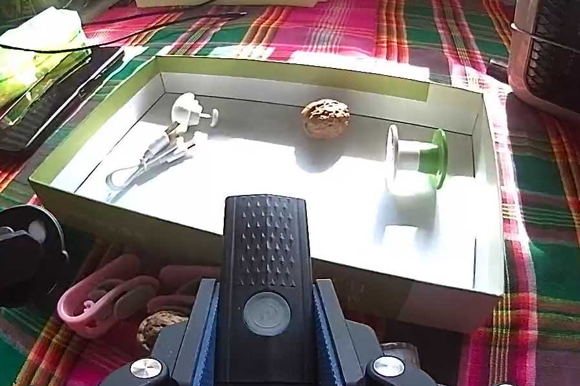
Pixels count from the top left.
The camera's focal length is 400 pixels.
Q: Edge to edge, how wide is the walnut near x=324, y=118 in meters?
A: Around 0.030 meters, I'd say.
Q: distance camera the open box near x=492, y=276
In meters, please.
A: Roughly 0.144 meters from the viewpoint.
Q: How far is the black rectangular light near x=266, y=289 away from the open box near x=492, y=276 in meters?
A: It's about 0.101 meters.
